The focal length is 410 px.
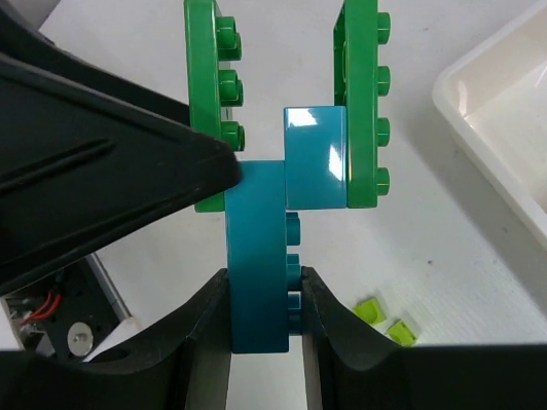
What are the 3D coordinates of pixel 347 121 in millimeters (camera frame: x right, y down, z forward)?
(22, -25, 123)

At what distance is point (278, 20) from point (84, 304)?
29.5cm

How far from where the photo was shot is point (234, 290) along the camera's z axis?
0.420 ft

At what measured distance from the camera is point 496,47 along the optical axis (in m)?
0.208

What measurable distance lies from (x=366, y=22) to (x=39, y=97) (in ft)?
0.294

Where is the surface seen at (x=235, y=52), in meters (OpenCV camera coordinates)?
(-0.012, -0.048, 0.131)

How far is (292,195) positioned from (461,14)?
0.754 ft

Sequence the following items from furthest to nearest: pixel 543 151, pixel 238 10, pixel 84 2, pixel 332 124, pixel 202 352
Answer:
pixel 84 2 → pixel 238 10 → pixel 543 151 → pixel 332 124 → pixel 202 352

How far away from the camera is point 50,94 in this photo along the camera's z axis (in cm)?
10.0

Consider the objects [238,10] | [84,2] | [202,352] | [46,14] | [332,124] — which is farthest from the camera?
[46,14]

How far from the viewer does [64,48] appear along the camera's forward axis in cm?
43.9

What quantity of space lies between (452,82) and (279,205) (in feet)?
0.476

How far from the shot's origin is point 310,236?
294 millimetres

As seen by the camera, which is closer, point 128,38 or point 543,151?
point 543,151

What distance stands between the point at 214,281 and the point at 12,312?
37.6 cm

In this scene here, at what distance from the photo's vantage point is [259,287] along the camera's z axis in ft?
0.419

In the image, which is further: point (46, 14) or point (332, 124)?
point (46, 14)

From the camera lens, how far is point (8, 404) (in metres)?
0.031

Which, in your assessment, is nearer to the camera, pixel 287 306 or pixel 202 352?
pixel 202 352

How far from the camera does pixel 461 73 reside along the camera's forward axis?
21.4 cm

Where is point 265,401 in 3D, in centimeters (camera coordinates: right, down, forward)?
(-0.6, 14.2, 28.7)

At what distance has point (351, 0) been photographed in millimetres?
119

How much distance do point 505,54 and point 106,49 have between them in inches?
14.04
